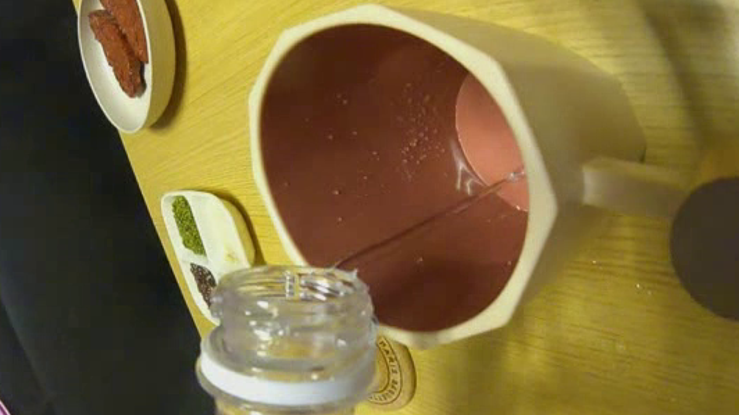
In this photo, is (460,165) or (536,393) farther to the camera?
(536,393)

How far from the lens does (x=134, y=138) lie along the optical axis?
47.6cm

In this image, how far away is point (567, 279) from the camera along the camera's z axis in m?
0.182

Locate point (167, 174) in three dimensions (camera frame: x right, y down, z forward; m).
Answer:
(-0.200, -0.048, 0.435)

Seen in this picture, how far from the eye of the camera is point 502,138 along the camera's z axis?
0.543 feet

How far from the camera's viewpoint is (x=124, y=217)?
604 mm

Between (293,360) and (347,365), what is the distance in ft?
0.033

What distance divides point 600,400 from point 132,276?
61.8 cm

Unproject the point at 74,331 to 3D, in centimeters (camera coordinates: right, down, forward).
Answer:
(-41.3, 17.8, 52.0)

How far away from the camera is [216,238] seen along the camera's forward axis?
37.4 cm

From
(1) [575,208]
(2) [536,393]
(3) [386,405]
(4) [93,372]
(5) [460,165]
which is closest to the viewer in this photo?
(1) [575,208]

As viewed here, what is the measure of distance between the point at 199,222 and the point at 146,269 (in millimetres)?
296

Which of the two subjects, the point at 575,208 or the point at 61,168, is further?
the point at 61,168

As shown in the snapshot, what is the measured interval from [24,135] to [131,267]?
0.970 feet

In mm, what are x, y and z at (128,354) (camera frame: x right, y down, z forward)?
(-350, 233, 561)

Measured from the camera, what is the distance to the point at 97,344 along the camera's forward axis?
1.761ft

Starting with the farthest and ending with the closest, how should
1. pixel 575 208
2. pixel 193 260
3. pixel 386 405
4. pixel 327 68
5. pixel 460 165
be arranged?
pixel 193 260 → pixel 386 405 → pixel 460 165 → pixel 327 68 → pixel 575 208

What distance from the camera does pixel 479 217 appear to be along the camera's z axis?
16.3 cm

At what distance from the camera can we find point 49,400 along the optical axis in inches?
18.48

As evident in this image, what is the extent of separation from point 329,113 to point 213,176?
0.880 ft

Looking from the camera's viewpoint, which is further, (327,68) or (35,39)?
(35,39)

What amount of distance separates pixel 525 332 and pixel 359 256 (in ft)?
0.376

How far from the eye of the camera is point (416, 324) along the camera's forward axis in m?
0.108
